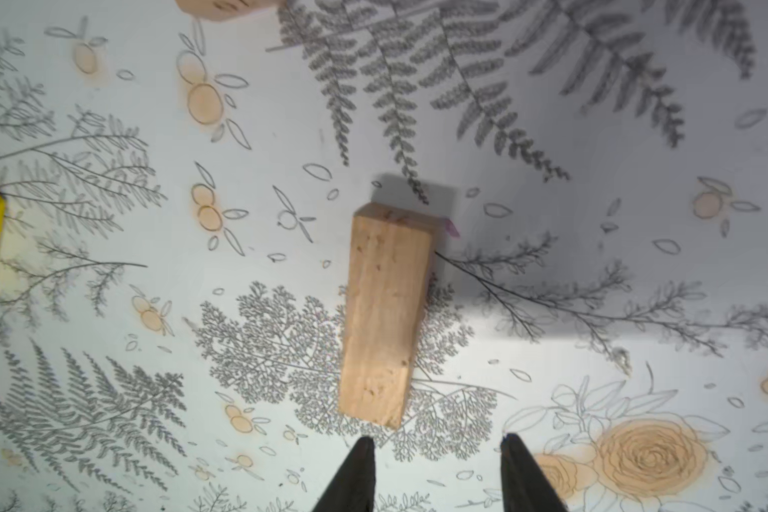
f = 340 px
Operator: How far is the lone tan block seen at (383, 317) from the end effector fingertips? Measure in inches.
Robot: 1.6 inches
